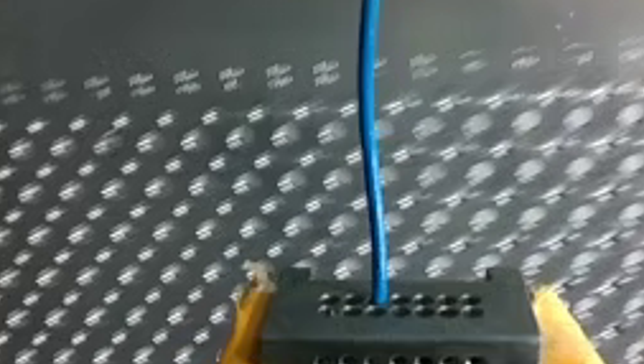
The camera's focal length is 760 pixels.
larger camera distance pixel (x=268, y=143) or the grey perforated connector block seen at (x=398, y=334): Pixel (x=268, y=143).
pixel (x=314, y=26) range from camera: 12in.
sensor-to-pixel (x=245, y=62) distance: 13in.
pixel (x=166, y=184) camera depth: 13in.
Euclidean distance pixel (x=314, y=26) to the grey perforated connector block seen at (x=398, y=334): 9in.
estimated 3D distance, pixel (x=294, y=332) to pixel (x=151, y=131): 9in.
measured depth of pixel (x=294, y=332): 4in.
